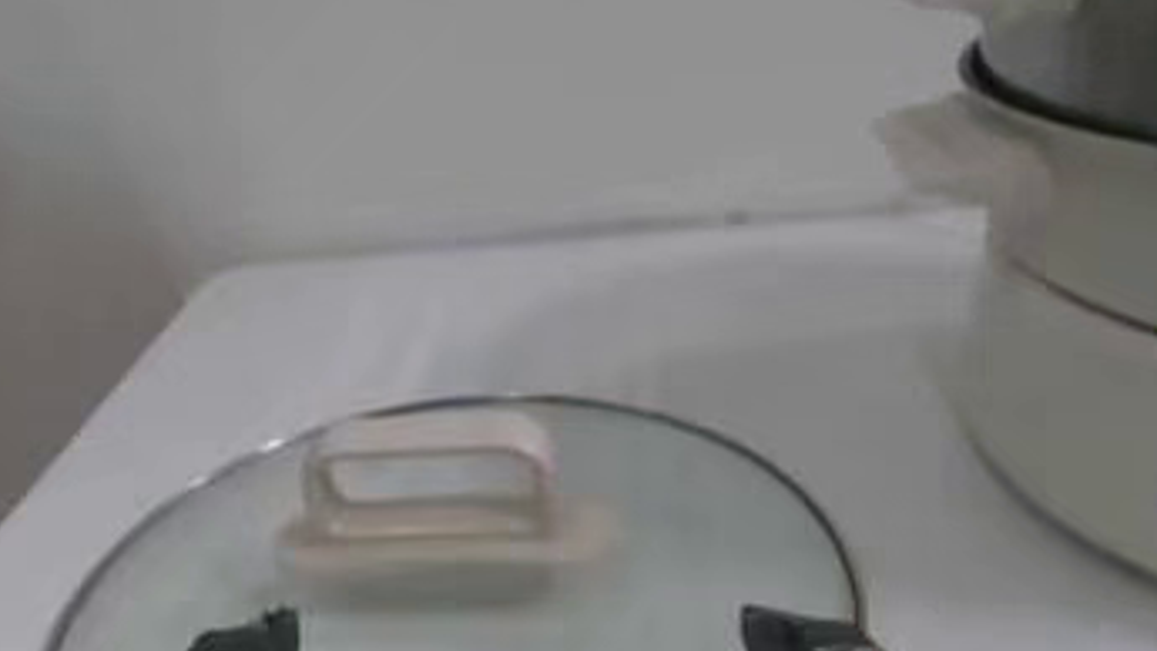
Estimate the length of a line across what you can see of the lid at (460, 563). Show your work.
Actual size ≈ 28.7 cm
Edge pixels: (102, 563), (846, 563)
Size in pixels = 846 - 102 = 744 px
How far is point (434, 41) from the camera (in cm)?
69.4
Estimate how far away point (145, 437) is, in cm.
55.4
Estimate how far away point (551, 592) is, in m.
0.396
